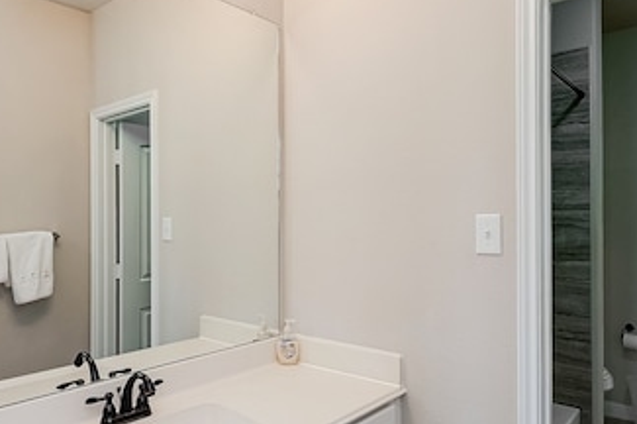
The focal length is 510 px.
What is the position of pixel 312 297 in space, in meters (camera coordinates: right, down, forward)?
(-0.03, 0.33, 2.00)

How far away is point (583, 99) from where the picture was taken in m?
2.83

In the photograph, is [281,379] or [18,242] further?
[281,379]

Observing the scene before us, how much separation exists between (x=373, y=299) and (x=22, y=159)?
3.93ft

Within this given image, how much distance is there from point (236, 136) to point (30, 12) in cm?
82

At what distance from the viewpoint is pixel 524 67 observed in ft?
4.90

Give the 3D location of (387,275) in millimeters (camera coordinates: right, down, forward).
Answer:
(236, 223, 1793)

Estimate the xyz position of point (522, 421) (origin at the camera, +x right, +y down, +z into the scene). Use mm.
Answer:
(585, 603, 1493)

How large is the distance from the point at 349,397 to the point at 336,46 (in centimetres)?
125

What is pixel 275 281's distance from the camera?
206 centimetres

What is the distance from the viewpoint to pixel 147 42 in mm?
1688

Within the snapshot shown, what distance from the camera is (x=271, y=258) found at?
2.06 m

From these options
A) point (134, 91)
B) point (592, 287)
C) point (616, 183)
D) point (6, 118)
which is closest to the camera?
point (6, 118)

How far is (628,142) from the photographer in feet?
12.1

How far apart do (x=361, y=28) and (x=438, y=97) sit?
42 centimetres

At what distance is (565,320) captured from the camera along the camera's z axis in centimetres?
290

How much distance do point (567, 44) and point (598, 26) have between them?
23cm

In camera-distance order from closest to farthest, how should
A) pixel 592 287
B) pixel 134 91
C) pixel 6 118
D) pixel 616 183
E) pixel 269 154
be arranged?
1. pixel 6 118
2. pixel 134 91
3. pixel 269 154
4. pixel 592 287
5. pixel 616 183

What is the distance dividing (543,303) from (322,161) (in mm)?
914

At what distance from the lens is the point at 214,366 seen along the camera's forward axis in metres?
1.79

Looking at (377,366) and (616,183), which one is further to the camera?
(616,183)

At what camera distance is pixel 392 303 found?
1777 mm

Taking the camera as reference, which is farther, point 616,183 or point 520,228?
point 616,183
